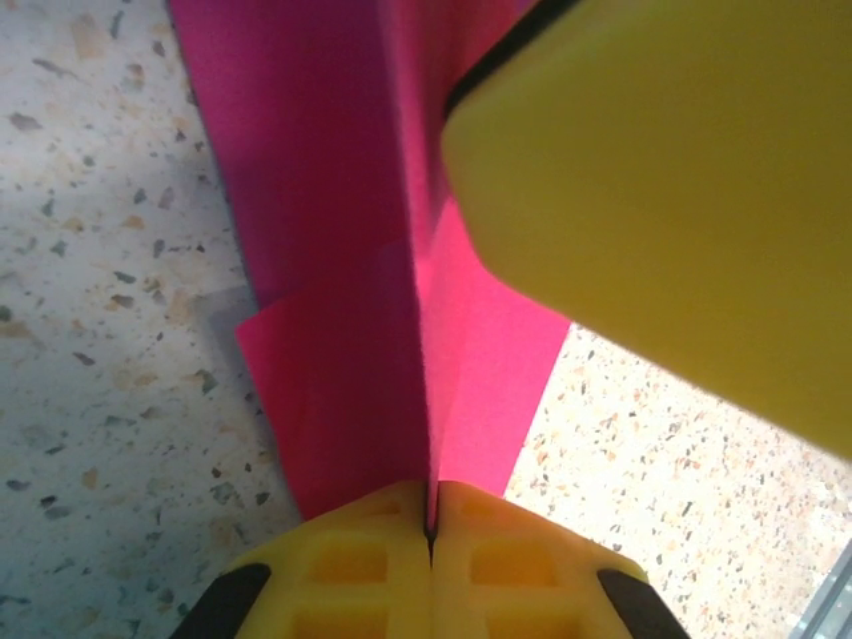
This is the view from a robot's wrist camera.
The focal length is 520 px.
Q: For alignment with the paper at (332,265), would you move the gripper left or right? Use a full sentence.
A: To grasp the paper at (332,265), the jaws have to slide left.
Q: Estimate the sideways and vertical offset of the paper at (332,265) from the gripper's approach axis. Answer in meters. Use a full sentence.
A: To line the gripper up with the paper at (332,265) in its own frame, it should move 0.017 m to the left and 0.042 m up.
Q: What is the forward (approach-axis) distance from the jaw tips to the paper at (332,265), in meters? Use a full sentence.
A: The along-axis distance from the fingertips to the paper at (332,265) works out to 0.011 m.
